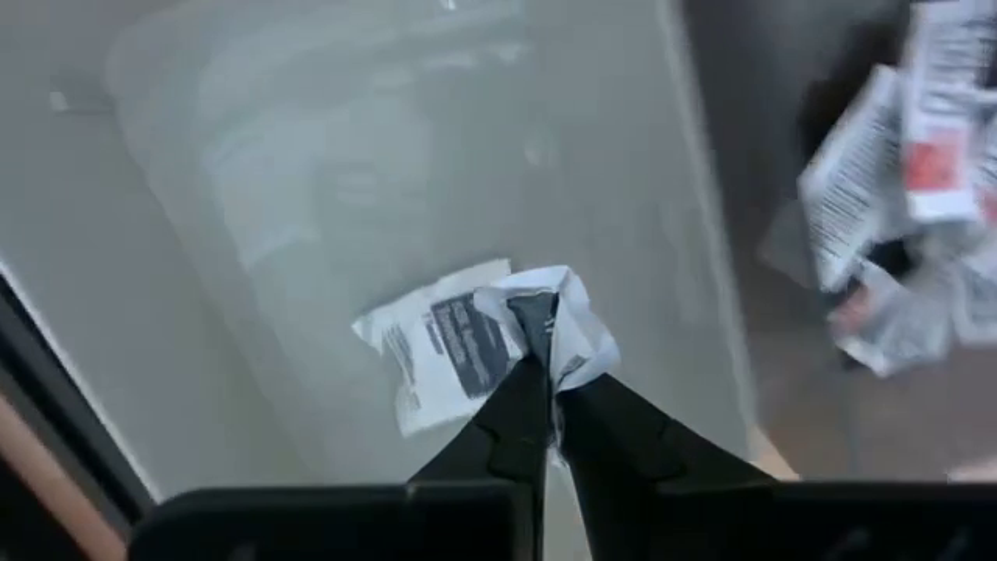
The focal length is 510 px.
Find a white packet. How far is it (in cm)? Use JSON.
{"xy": [846, 178], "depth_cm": 15.1}
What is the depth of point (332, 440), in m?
0.181
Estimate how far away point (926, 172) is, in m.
0.148
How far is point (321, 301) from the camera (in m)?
0.165
